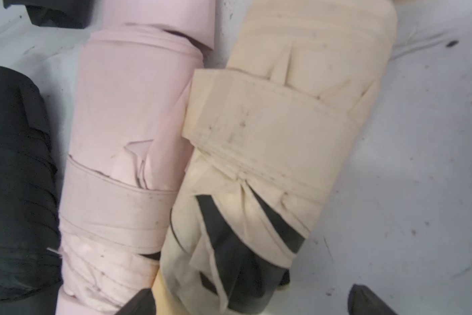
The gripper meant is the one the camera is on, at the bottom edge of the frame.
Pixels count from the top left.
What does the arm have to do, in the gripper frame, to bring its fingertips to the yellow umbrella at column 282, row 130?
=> 10 mm to the right, 66 mm up, 12 mm forward.
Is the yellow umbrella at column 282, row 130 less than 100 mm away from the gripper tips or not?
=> Yes.
